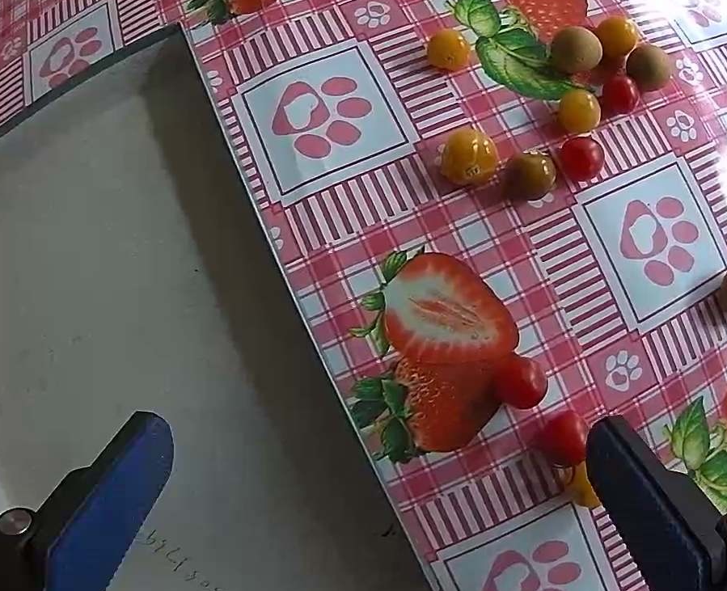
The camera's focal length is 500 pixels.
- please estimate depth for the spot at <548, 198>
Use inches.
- Roughly 8.6 in.
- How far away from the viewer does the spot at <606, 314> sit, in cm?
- 21.0 cm from the camera.
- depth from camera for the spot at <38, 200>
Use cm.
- It's about 23.1 cm away.
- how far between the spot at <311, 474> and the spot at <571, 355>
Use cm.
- Close to 12.6 cm.
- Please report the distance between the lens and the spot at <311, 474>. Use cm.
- 20.6 cm or so.
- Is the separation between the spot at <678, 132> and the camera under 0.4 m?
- yes
